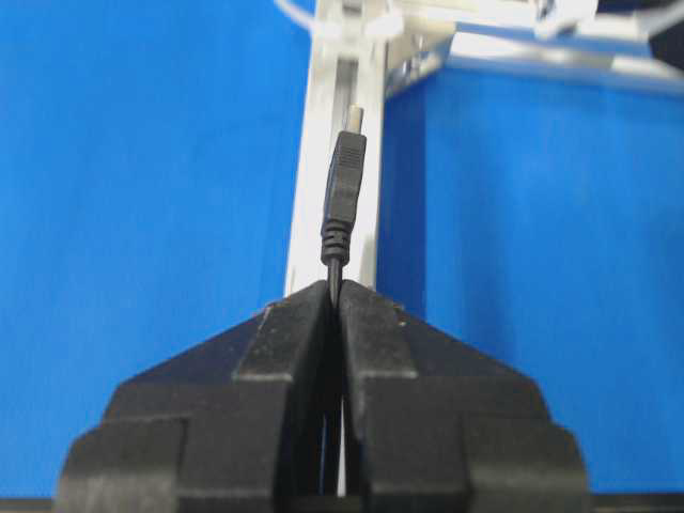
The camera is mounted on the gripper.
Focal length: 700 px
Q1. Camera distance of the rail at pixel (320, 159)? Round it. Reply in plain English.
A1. Depth: 24 centimetres.

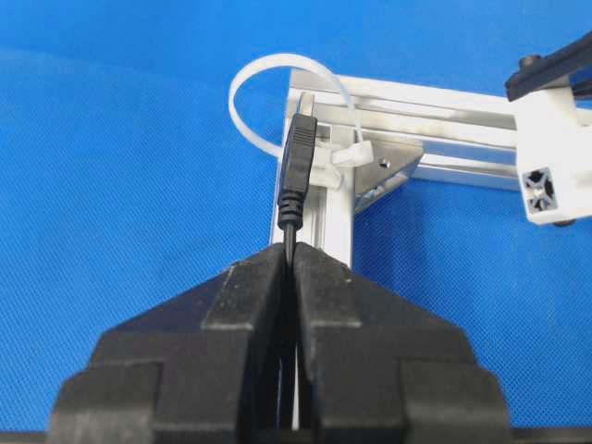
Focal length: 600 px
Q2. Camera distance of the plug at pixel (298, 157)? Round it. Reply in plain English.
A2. Depth: 15 centimetres.

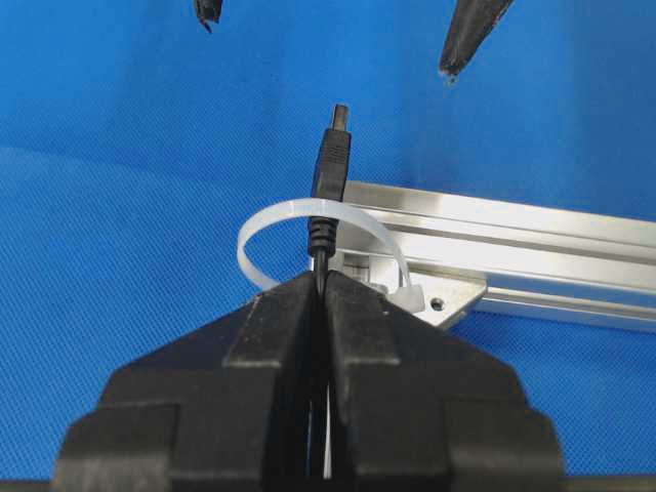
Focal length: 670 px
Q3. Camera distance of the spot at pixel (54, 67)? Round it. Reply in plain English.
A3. Depth: 27 centimetres.

